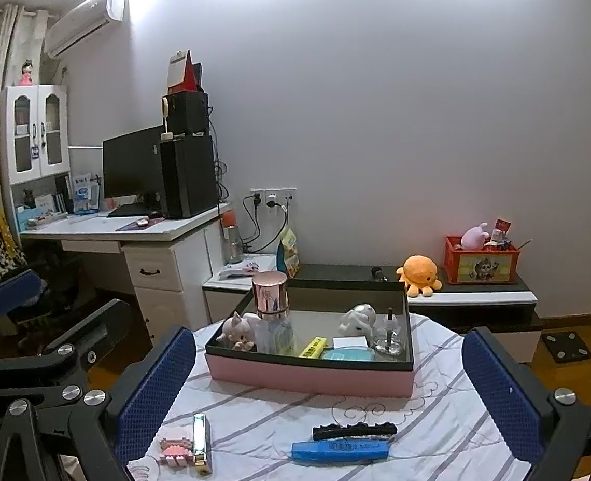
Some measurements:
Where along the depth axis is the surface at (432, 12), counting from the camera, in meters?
1.106
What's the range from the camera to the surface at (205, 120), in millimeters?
1438
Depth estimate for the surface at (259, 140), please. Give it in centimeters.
151.8
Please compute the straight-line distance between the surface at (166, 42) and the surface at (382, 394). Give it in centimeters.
195.9
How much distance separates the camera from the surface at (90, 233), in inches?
51.7
